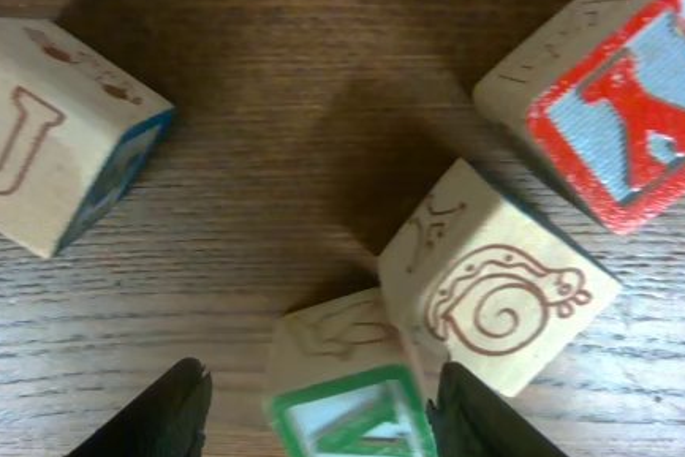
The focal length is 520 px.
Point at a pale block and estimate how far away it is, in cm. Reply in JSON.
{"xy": [497, 293], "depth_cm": 9.2}
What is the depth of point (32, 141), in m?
0.085
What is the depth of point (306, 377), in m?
0.101
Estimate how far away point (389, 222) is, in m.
0.121
